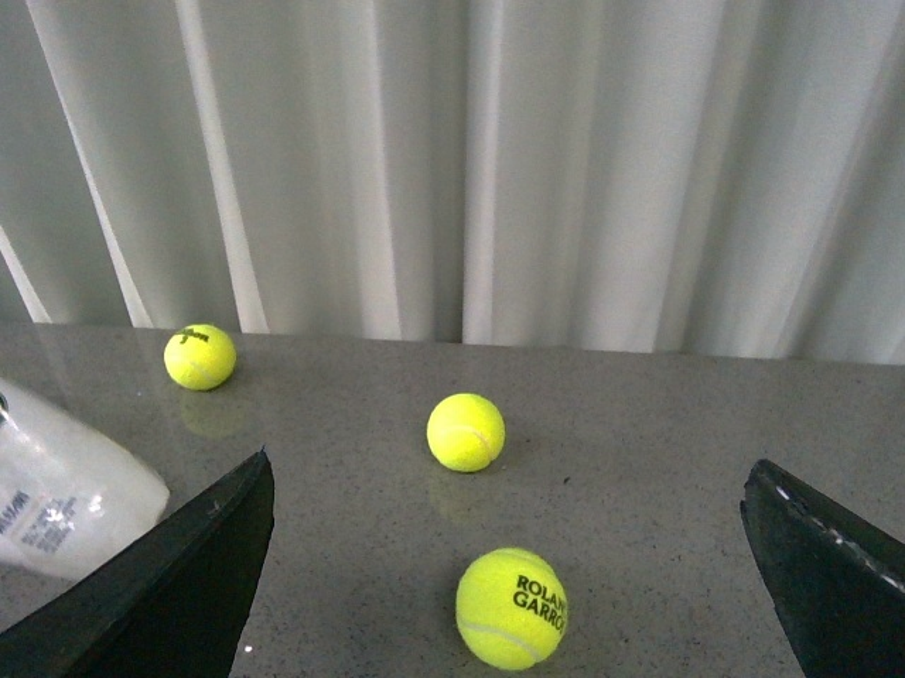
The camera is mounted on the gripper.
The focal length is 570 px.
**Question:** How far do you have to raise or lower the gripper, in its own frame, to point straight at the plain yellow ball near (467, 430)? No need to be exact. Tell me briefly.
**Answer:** It's 0.22 meters down.

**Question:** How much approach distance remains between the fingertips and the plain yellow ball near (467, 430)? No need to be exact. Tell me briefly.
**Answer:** The plain yellow ball near (467, 430): 0.29 meters.

